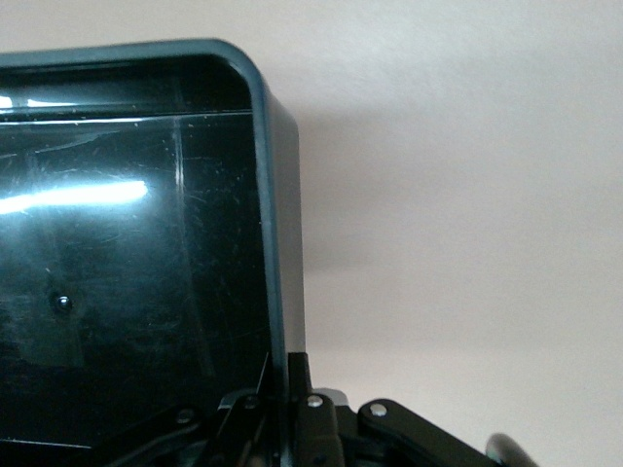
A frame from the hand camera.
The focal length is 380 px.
- the spot at pixel x=338, y=321 vs the spot at pixel x=116, y=446 depth delta: 269 mm
- the spot at pixel x=364, y=162 vs the spot at pixel x=235, y=369 depth delta: 73 mm
- the spot at pixel x=20, y=285 vs the spot at pixel x=164, y=440 depth delta: 142 mm
